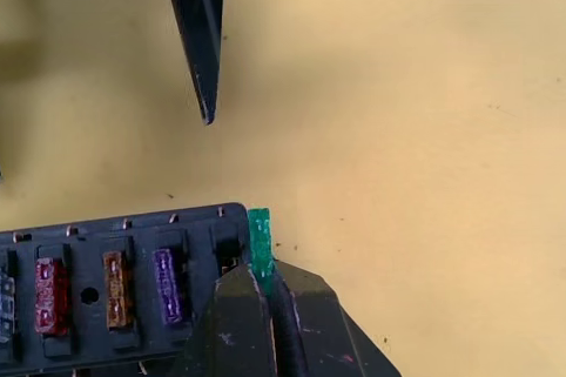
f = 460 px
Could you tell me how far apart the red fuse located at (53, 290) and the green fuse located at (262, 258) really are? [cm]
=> 5.8 centimeters
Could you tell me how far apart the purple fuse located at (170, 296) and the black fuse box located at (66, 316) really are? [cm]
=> 2.9 centimeters
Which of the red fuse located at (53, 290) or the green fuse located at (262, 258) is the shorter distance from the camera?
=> the green fuse
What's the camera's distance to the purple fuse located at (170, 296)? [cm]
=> 12.2 centimeters
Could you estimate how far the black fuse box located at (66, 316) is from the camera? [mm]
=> 123 millimeters
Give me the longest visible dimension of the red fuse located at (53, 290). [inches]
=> 0.8 inches
